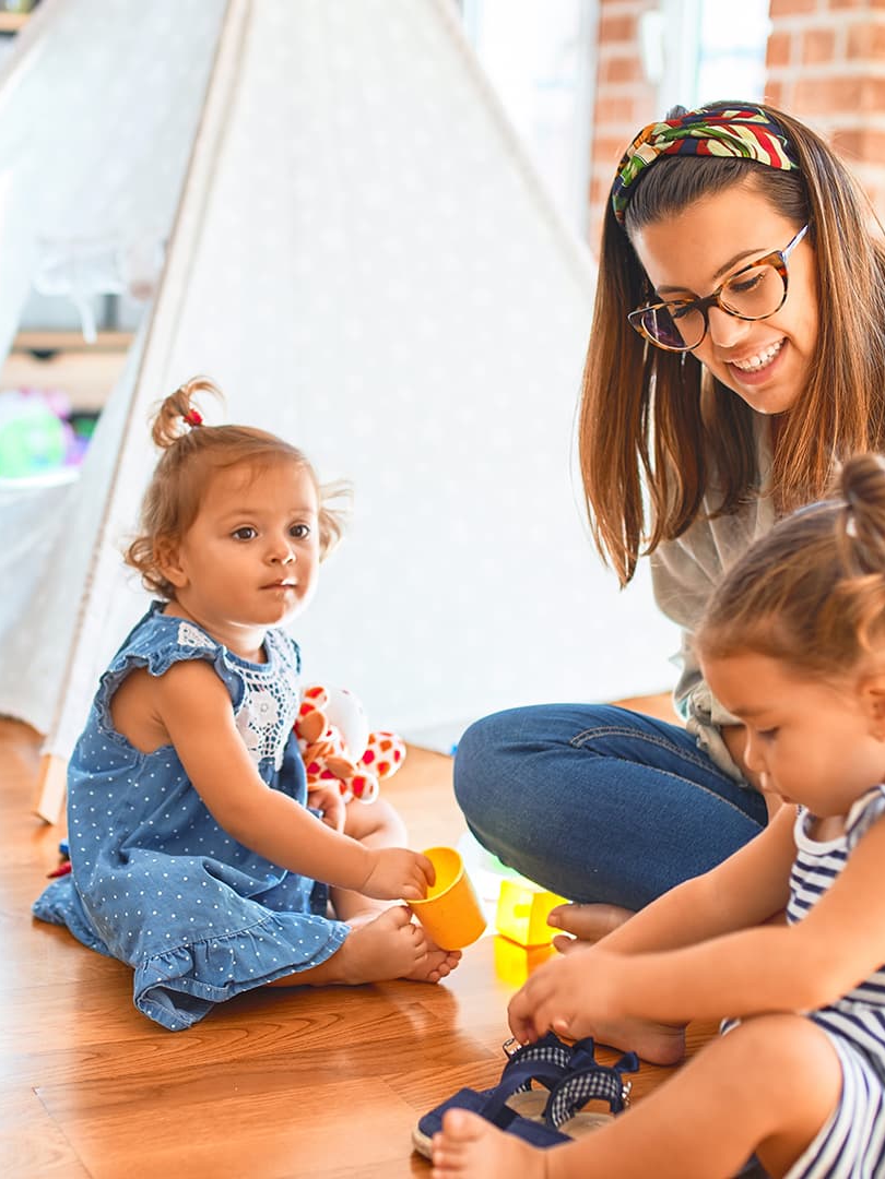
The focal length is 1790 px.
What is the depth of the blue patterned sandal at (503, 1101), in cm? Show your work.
Opposite edges: (414, 1149), (593, 1043)
Real size ~ 14.2 cm
Size in pixels = sqrt((593 - 414)**2 + (1149 - 1043)**2) = 208 px
Depth = focal length * real size / size in pixels = 1790 * 14.2 / 208 = 122.2 cm
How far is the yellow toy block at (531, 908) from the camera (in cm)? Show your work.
Opposite edges: (495, 909), (556, 932)
Real size ~ 5.9 cm
Size in pixels = sqrt((556 - 495)**2 + (932 - 909)**2) = 65 px
Depth = focal length * real size / size in pixels = 1790 * 5.9 / 65 = 162.5 cm
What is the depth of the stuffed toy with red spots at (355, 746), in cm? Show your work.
Opposite edges: (302, 696), (399, 769)
Real size ~ 11.8 cm
Size in pixels = sqrt((399 - 302)**2 + (769 - 696)**2) = 121 px
Depth = focal length * real size / size in pixels = 1790 * 11.8 / 121 = 174.6 cm
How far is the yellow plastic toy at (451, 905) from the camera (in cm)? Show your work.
Opposite edges: (425, 849), (463, 948)
Real size ~ 8.7 cm
Size in pixels = sqrt((463 - 425)**2 + (948 - 849)**2) = 106 px
Depth = focal length * real size / size in pixels = 1790 * 8.7 / 106 = 146.9 cm
